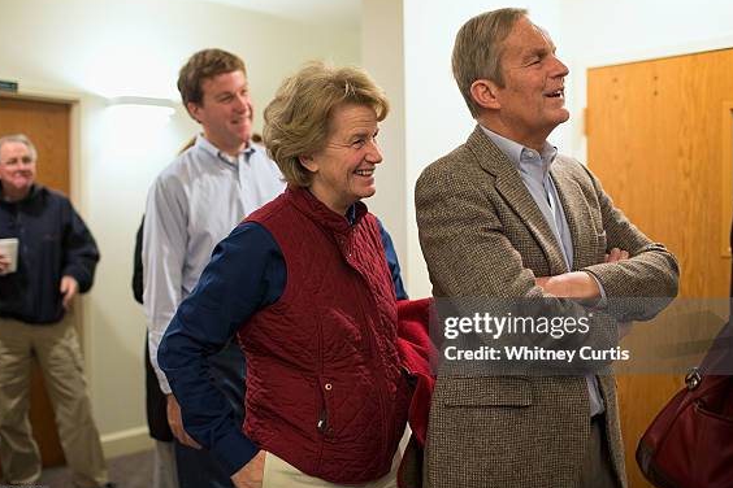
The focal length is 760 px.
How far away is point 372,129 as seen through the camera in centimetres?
143

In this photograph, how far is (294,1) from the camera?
5.06 meters

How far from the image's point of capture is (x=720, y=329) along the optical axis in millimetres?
1428

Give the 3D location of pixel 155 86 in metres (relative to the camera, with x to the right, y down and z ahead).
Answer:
(-1.33, -0.99, 4.77)

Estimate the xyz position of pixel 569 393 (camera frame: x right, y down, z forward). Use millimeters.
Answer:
(351, 259, 1312)

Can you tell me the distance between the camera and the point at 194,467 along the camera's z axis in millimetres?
2204

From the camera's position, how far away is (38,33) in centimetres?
421

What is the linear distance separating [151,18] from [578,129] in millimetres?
2865

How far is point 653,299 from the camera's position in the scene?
4.50ft

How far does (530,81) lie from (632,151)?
1766 mm

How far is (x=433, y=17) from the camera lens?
8.21ft

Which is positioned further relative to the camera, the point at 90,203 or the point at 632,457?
the point at 90,203

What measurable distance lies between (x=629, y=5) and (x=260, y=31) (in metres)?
2.96

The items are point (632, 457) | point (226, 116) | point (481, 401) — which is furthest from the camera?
point (632, 457)

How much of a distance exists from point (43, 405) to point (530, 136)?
3.84 metres

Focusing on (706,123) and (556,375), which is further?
(706,123)

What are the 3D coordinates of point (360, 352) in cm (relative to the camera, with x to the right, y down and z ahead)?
(-1, 20, 137)

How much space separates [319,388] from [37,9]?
3703 mm

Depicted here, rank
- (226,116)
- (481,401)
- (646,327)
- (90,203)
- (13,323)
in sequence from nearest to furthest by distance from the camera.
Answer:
(481,401), (646,327), (226,116), (13,323), (90,203)

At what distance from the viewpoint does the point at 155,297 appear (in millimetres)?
2088

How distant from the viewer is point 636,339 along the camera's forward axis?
1499 millimetres

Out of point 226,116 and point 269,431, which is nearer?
point 269,431

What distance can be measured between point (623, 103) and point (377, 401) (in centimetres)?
210
